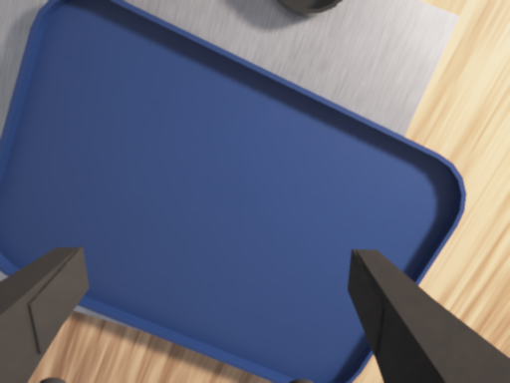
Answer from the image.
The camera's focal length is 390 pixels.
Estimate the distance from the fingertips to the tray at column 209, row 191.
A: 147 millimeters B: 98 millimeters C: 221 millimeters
A: 147 millimeters
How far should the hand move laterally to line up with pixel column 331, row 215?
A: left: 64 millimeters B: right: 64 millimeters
B: right: 64 millimeters
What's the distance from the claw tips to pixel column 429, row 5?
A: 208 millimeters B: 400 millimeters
A: 208 millimeters
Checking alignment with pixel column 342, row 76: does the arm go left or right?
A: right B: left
A: right
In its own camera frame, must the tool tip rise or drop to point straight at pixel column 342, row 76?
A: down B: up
B: up
